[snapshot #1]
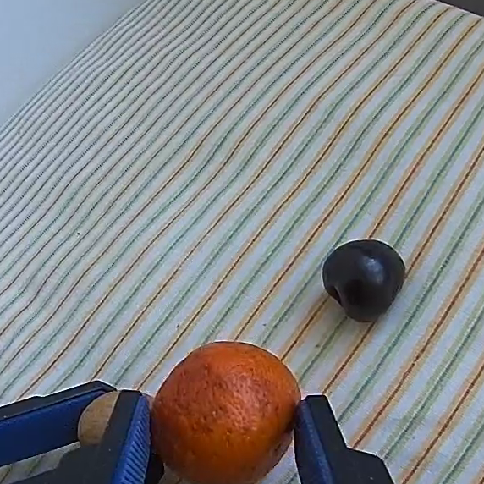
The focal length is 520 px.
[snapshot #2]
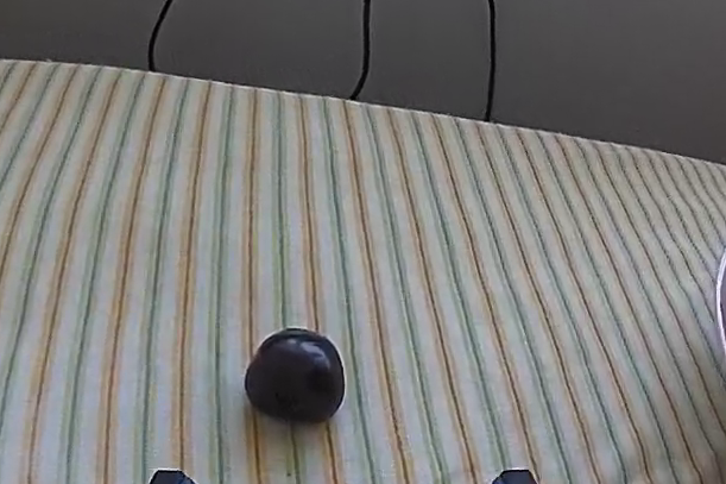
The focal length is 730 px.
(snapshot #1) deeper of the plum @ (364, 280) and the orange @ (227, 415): the plum
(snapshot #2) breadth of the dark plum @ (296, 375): 2.4cm
